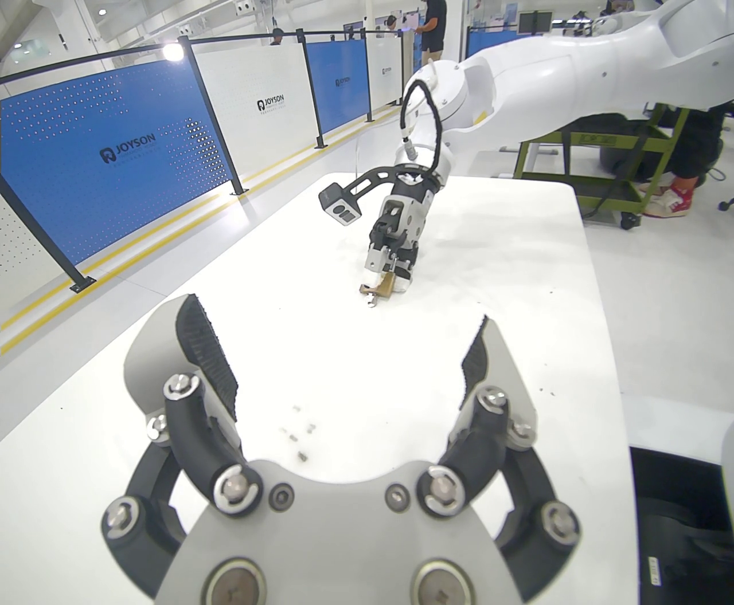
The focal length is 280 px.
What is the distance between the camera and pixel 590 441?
0.21 meters

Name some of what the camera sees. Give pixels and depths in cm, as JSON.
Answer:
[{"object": "small silver key", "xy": [371, 299], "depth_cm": 37.1}]

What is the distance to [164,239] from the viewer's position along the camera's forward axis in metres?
1.85

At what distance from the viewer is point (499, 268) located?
0.39m

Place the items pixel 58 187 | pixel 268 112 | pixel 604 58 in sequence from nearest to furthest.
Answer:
1. pixel 604 58
2. pixel 58 187
3. pixel 268 112

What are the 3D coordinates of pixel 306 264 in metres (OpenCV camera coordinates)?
(-0.067, -0.067, 0.454)

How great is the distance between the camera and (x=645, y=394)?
2.631 ft

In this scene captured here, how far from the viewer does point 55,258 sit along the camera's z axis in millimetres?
1460

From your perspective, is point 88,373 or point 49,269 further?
point 49,269

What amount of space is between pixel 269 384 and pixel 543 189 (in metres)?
0.64

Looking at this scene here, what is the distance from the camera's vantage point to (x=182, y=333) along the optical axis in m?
0.09

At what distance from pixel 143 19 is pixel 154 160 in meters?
2.42

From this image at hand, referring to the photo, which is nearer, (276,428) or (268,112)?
(276,428)

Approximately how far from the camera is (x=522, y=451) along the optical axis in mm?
76

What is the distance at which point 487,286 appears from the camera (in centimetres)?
36.5

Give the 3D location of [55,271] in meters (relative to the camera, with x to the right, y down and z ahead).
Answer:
(-1.704, -0.199, 1.489)

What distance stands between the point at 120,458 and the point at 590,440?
0.42 meters

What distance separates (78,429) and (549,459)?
455 millimetres
